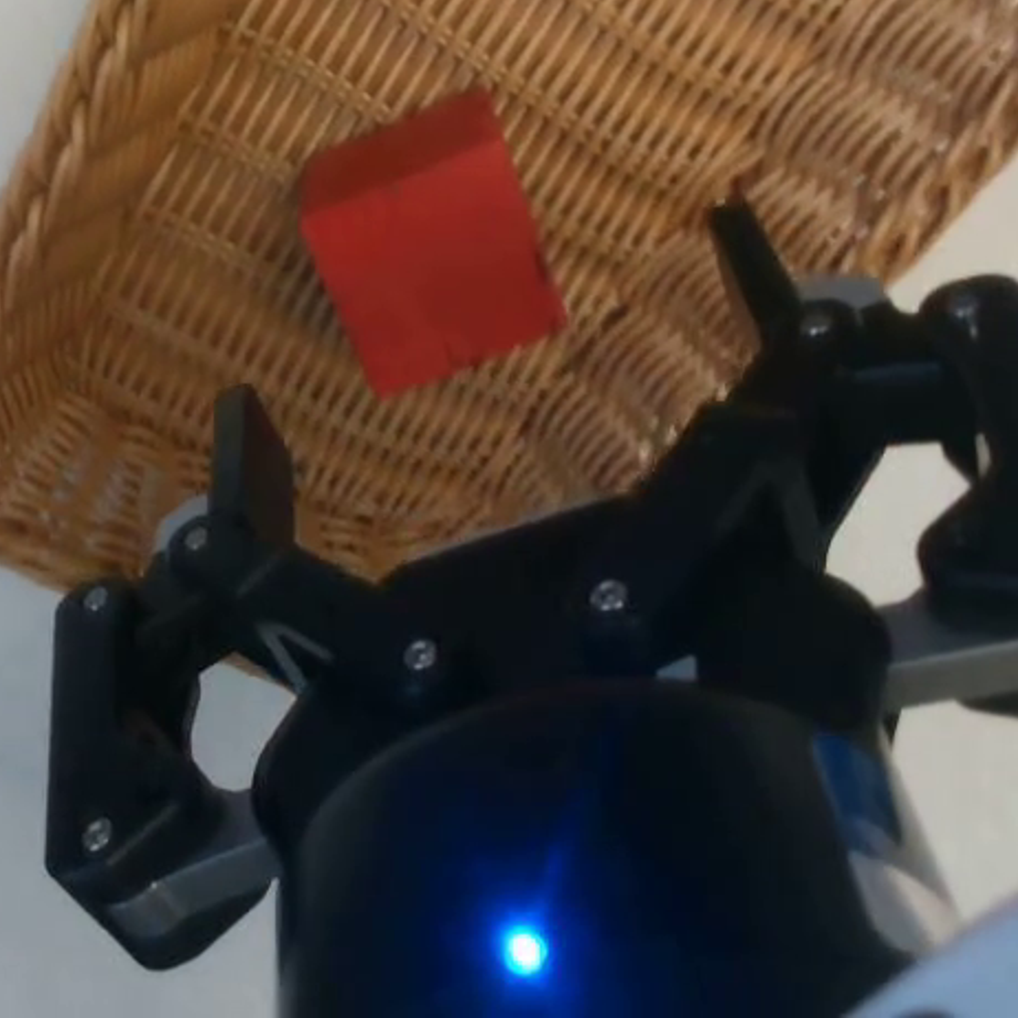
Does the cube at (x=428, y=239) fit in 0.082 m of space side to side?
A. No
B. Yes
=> B
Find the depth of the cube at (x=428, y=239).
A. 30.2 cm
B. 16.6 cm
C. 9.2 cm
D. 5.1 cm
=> A
